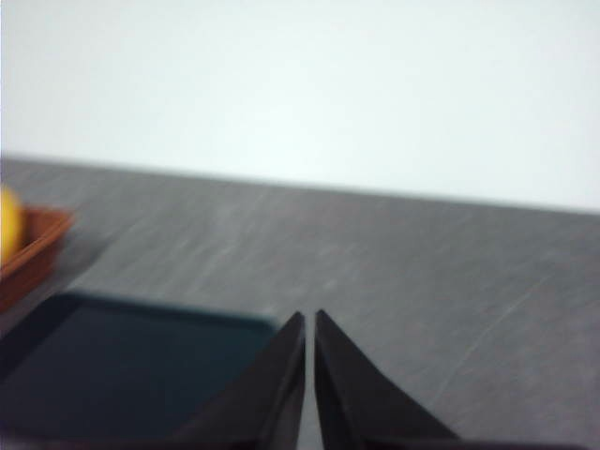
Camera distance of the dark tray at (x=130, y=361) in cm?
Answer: 40.5 cm
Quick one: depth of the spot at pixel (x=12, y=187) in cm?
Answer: 73.3 cm
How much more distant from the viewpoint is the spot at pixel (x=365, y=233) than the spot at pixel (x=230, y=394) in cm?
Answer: 54.7 cm
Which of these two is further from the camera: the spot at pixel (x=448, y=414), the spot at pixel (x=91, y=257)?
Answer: The spot at pixel (x=91, y=257)
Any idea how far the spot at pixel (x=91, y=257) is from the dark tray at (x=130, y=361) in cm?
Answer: 21.1 cm
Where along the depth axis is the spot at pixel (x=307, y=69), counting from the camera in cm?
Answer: 67.8 cm
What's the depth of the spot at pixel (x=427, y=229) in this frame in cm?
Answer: 64.4 cm
